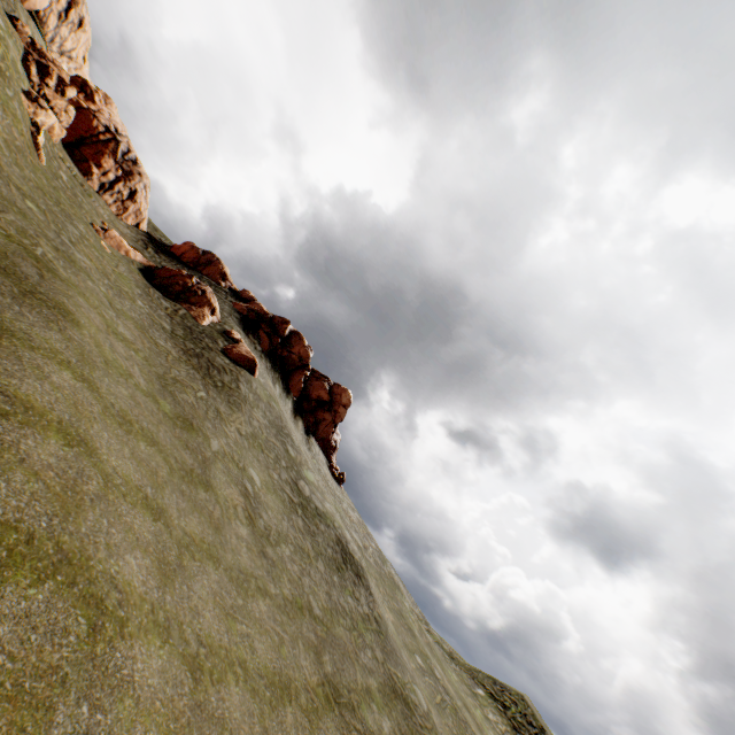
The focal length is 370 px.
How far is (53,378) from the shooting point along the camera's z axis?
894 centimetres

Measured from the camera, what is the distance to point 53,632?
17.1 feet

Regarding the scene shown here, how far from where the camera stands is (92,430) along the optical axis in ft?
29.9

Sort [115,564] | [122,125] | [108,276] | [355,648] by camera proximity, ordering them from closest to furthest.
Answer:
1. [115,564]
2. [355,648]
3. [108,276]
4. [122,125]

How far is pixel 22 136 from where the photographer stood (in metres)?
20.2

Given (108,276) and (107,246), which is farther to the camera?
(107,246)

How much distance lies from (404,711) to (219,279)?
40.2m

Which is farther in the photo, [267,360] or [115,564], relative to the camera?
[267,360]

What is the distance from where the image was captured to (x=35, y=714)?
4457mm

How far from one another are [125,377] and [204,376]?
28.7ft

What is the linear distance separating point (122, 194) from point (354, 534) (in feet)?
126

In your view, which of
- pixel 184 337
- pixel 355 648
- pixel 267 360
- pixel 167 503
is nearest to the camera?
pixel 167 503

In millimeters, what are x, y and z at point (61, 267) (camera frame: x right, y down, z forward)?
(-12304, -4040, 14773)

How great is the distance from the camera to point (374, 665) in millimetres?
17516

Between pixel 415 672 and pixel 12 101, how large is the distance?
40.3m

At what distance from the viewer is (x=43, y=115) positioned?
77.3 feet

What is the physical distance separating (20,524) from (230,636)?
21.8 ft

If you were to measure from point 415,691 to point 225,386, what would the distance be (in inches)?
783

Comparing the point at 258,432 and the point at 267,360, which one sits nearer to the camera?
the point at 258,432

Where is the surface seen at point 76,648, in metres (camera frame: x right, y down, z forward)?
(-4.25, 4.10, 5.36)

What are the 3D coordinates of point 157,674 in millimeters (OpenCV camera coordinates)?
(-3787, 5551, 6641)

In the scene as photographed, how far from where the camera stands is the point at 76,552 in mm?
6285

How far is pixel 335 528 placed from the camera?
24391mm
